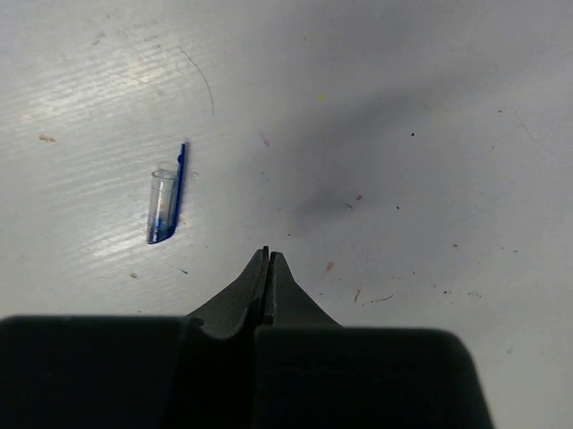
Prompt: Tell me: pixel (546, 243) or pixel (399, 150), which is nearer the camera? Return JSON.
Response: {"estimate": "pixel (399, 150)"}

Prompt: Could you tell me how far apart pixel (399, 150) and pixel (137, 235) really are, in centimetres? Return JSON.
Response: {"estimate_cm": 13.7}

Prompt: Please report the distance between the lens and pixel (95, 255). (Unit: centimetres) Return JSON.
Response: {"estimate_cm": 17.5}

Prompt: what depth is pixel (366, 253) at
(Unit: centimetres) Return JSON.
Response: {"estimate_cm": 19.4}

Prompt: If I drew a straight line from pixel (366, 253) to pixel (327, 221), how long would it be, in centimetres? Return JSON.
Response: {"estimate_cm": 3.1}

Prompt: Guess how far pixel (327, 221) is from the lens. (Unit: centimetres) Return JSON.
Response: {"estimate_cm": 18.3}

